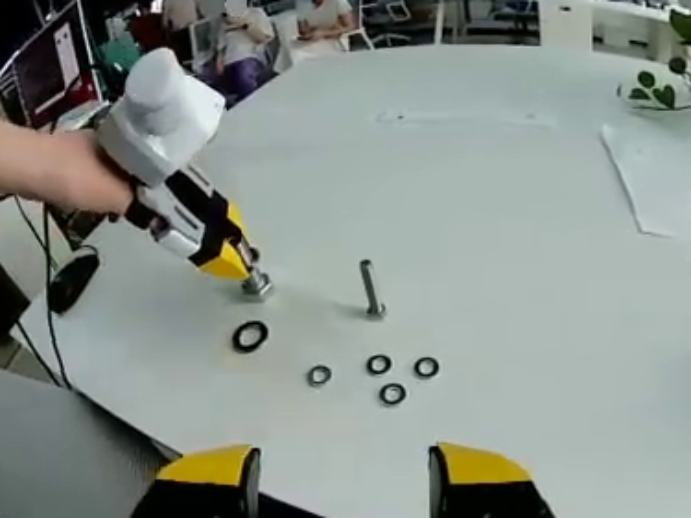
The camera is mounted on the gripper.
| farther of pixel (503, 365) and pixel (187, 128) | pixel (503, 365) |
| pixel (448, 308) camera distance | 32 cm |
| pixel (153, 17) depth beyond pixel (612, 299) | 282 cm |
| line length pixel (448, 308) to pixel (612, 299) | 15 cm |
| sensor-to-pixel (187, 216) distance | 28 cm |
| distance from camera to pixel (306, 222) | 46 cm |
| pixel (187, 128) to pixel (153, 17) straight line | 421 cm |
